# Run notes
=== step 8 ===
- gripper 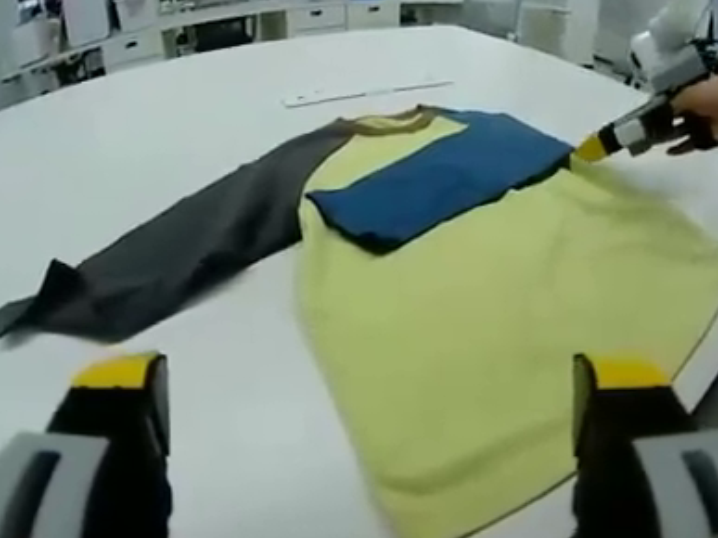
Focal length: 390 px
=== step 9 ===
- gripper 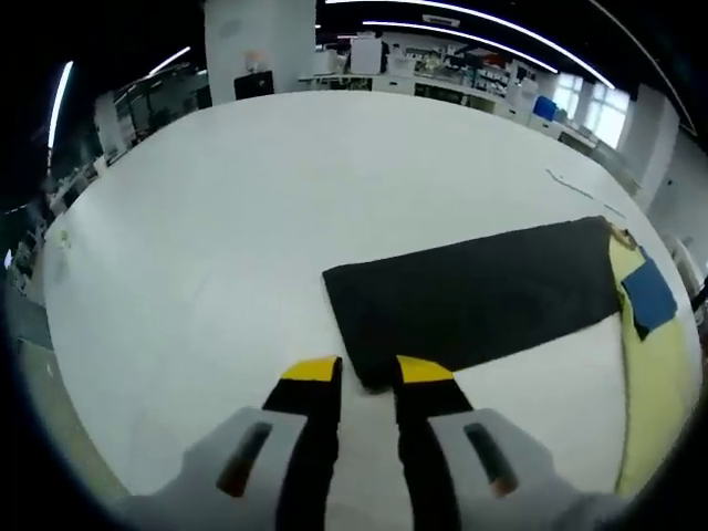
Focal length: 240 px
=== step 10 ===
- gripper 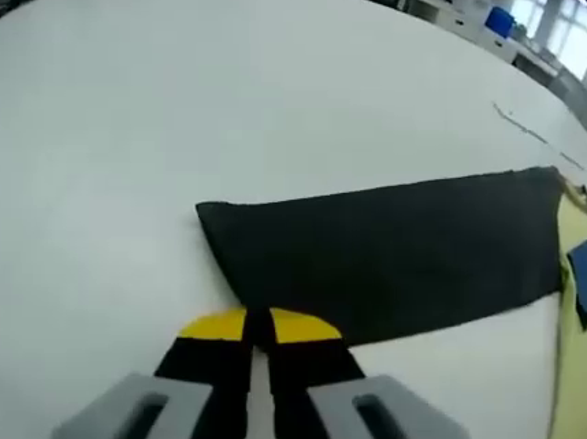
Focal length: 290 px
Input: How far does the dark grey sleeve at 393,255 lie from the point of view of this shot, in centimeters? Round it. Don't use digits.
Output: seventeen centimetres
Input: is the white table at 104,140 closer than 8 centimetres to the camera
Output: nope
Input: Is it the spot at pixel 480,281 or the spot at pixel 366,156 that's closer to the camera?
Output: the spot at pixel 480,281
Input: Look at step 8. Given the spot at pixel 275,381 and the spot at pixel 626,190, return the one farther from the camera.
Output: the spot at pixel 626,190
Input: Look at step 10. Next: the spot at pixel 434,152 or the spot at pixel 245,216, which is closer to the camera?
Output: the spot at pixel 245,216
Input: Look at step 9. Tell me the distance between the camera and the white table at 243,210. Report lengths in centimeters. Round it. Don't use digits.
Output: twenty-two centimetres
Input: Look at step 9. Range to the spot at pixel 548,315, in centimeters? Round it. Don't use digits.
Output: fourteen centimetres
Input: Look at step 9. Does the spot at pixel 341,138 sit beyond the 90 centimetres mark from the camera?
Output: nope
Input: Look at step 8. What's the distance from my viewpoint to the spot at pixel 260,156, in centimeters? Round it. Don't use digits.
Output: forty-one centimetres
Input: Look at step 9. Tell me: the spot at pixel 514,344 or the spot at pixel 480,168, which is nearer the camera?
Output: the spot at pixel 514,344
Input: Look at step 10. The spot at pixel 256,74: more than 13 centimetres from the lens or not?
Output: yep
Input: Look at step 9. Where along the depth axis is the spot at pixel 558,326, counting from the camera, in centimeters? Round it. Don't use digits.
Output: fourteen centimetres
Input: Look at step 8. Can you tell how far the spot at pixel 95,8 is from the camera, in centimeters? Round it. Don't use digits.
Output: one hundred fifty centimetres
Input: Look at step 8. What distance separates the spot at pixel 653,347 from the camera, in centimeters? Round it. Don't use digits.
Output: twenty-one centimetres
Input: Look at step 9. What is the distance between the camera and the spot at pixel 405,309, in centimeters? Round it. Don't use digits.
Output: fifteen centimetres
